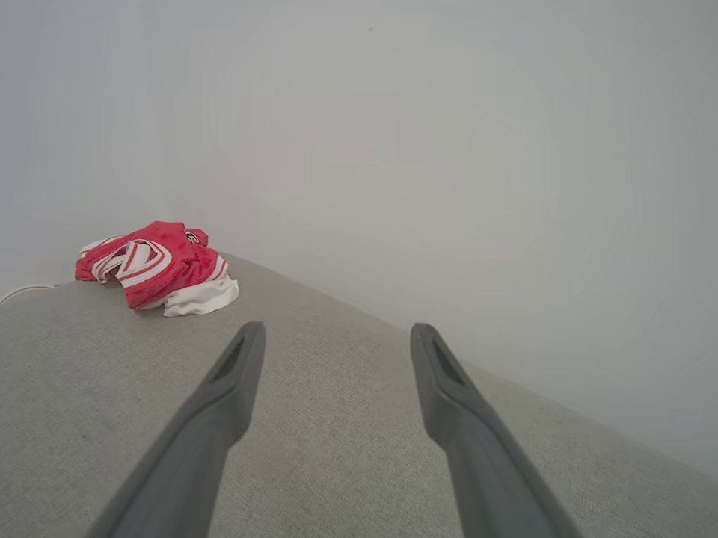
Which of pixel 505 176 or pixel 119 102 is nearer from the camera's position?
pixel 505 176

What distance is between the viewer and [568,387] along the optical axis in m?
0.566

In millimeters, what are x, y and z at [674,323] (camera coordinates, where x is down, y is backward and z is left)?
(67, -471, -386)

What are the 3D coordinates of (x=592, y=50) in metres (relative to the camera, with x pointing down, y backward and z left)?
(-0.239, -0.411, -0.254)

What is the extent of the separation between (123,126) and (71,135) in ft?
0.341

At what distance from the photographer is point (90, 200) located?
0.771 metres

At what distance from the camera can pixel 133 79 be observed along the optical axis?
0.736 m

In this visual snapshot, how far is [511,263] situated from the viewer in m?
0.541

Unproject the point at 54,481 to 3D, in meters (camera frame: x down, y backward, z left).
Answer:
(0.153, -0.242, 0.217)

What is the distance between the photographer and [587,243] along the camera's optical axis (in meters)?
0.488

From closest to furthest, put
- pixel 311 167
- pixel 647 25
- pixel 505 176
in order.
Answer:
1. pixel 647 25
2. pixel 505 176
3. pixel 311 167

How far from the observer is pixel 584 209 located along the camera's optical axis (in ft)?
1.561

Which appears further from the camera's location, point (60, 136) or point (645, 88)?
point (60, 136)

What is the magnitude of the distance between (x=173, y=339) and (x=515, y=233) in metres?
0.455

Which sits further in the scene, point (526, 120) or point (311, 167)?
point (311, 167)

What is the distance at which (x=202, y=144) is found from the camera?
77.0 cm

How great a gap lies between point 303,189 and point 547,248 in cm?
40.6

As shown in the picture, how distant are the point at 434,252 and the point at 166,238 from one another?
15.33 inches

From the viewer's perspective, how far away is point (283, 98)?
2.031ft

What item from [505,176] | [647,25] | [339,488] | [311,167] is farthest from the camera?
[311,167]

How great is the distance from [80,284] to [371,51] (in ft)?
1.668

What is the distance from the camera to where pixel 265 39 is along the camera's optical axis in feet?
1.922

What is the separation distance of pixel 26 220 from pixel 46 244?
0.068 meters
